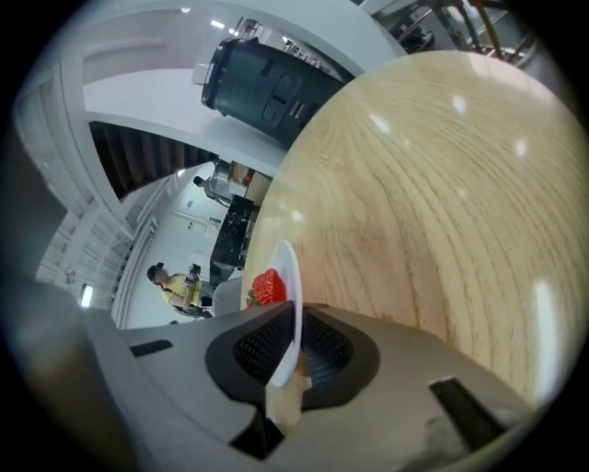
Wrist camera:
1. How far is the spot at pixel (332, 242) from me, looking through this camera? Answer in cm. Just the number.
11.8
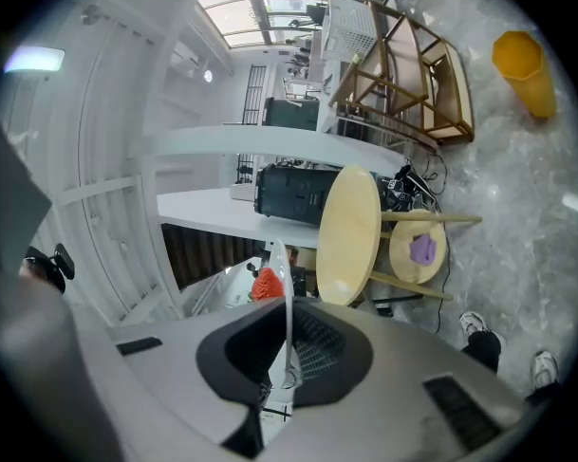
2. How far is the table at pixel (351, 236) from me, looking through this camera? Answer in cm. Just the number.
42.4
